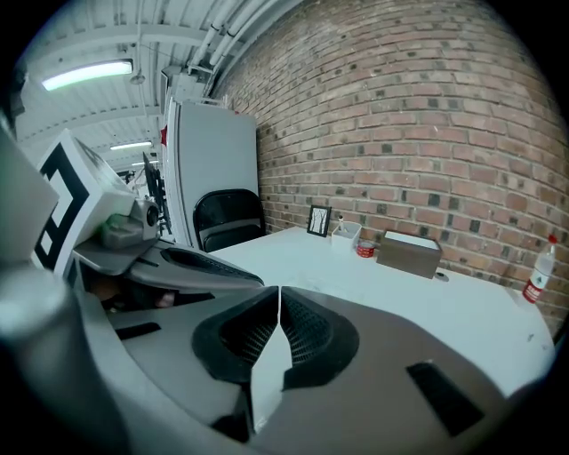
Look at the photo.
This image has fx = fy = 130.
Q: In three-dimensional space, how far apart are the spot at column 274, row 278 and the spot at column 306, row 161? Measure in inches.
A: 23.5 in.
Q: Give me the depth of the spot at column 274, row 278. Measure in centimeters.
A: 37.3 cm.
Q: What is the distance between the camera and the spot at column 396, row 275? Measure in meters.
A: 0.324 m.
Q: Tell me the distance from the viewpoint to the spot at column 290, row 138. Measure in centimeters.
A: 71.0 cm.
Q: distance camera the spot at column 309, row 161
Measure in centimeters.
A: 65.8 cm.
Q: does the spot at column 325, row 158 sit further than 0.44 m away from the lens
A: Yep.
